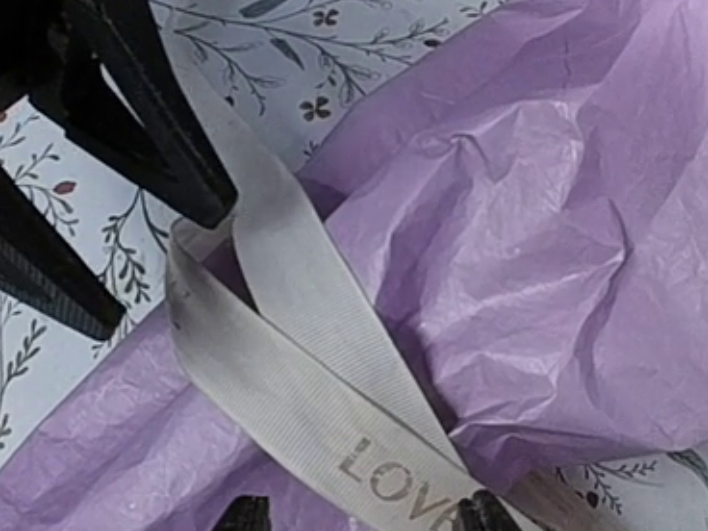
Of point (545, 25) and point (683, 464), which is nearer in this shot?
point (683, 464)

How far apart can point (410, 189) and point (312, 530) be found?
0.088 m

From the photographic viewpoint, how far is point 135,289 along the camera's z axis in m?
0.244

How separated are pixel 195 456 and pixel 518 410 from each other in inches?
2.90

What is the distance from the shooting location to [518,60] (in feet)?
0.651

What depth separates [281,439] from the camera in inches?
5.65

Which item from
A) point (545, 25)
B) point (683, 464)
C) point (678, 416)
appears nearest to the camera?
point (678, 416)

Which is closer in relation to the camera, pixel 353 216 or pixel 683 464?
pixel 353 216

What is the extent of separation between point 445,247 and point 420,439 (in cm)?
4.5

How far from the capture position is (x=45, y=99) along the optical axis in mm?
168

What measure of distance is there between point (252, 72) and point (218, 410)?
0.632ft

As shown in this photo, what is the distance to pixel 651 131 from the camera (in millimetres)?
137

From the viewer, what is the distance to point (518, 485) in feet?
0.587

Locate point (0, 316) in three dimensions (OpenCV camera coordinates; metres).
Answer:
(-0.146, 0.024, 0.245)

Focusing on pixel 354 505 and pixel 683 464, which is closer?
pixel 354 505

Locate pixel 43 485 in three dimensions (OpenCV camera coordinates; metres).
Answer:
(-0.090, 0.067, 0.171)

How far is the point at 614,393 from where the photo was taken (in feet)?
0.446

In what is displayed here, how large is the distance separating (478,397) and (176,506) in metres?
0.074

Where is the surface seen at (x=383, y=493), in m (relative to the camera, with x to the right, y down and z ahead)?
(0.007, 0.051, 0.141)

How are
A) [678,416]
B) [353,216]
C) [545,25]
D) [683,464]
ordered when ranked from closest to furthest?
[678,416] < [353,216] < [683,464] < [545,25]

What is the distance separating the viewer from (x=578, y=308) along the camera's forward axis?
5.54 inches

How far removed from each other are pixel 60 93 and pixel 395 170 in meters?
0.093

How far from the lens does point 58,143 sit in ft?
0.951
